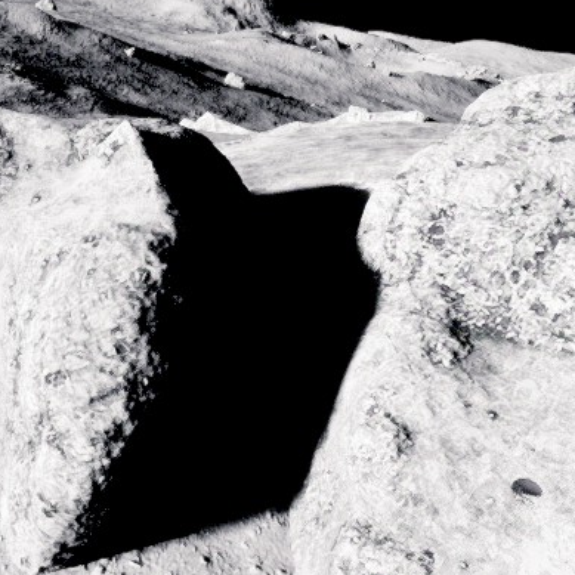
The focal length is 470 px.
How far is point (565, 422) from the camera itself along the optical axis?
2218 millimetres

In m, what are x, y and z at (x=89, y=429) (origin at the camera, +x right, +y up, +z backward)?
(-0.87, -0.62, -1.94)

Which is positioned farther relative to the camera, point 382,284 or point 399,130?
point 399,130

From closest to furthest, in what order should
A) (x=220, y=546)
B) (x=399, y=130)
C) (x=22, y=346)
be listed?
(x=22, y=346) < (x=220, y=546) < (x=399, y=130)

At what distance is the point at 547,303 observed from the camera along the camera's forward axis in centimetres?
257

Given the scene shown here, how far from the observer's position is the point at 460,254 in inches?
111

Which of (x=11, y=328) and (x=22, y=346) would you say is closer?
(x=22, y=346)

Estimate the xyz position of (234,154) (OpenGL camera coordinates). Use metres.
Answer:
(-0.92, 2.15, -7.78)

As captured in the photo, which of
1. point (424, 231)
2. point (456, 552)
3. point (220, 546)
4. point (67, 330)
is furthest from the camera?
point (424, 231)

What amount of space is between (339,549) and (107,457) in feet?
3.53

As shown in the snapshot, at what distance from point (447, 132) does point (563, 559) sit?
548 centimetres

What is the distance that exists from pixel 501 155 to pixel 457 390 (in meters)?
1.42

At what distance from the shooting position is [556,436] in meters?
2.17

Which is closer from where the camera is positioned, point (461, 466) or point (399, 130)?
point (461, 466)

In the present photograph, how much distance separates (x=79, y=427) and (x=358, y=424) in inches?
50.5

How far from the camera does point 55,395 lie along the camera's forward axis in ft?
6.42

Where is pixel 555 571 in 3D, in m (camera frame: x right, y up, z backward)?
(0.94, -1.01, -1.77)

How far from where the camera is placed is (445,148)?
3.16m

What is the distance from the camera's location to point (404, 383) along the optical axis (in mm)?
2361

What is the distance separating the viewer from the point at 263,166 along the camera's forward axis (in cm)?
584

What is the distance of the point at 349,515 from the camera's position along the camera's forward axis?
209 centimetres

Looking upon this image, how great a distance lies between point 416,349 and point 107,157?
2.05 m

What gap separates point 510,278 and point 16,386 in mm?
2649
